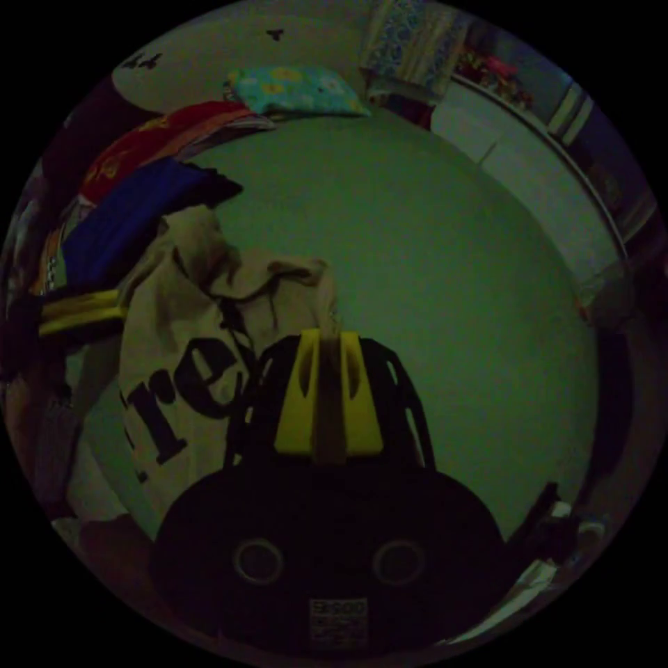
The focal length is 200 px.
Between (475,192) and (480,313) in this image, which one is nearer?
(480,313)

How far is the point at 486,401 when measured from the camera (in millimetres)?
248

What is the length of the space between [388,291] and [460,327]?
0.13m

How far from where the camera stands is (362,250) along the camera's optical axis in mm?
281

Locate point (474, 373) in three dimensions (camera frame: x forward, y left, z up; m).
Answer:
(0.257, -0.216, -0.052)

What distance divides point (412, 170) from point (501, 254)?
13.46 inches

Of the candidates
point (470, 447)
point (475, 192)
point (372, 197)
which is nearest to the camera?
point (470, 447)

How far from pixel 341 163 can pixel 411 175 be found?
201mm

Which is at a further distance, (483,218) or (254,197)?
(483,218)

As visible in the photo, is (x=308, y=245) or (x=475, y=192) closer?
(x=308, y=245)

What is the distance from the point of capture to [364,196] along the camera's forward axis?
326 millimetres

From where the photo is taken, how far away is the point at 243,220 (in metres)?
0.26

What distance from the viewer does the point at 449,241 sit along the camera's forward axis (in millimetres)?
334

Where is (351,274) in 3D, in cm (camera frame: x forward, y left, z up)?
(26.3, -2.3, 9.0)

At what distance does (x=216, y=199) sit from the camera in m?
0.25

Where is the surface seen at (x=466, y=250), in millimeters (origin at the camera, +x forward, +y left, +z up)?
(339, -282, 191)

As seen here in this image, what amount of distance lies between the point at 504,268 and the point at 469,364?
0.32 metres

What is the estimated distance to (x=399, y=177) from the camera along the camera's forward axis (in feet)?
1.25

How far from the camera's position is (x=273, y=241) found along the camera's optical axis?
10.14 inches

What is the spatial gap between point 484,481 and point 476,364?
0.20 metres

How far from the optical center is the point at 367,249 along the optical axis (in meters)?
0.28

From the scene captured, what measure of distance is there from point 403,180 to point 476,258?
264mm

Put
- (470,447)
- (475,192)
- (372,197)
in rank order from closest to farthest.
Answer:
1. (470,447)
2. (372,197)
3. (475,192)
